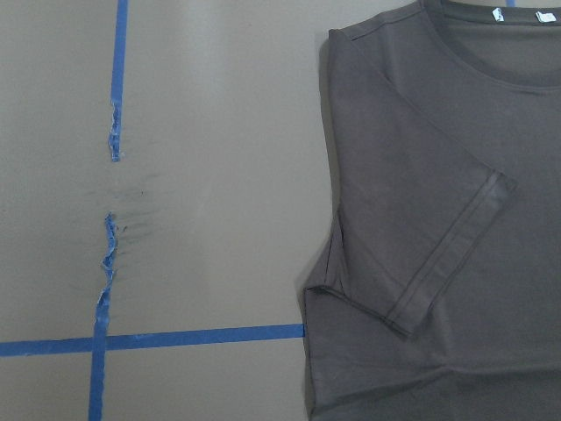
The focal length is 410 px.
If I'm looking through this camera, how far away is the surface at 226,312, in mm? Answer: About 311 mm from the camera.
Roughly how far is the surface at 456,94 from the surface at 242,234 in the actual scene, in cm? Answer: My estimate is 24.6 cm.
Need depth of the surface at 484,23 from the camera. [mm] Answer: Maybe 420 mm.
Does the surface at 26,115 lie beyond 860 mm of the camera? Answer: no
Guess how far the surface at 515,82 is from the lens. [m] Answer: 0.400 m or so.
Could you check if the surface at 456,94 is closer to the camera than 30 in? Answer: yes
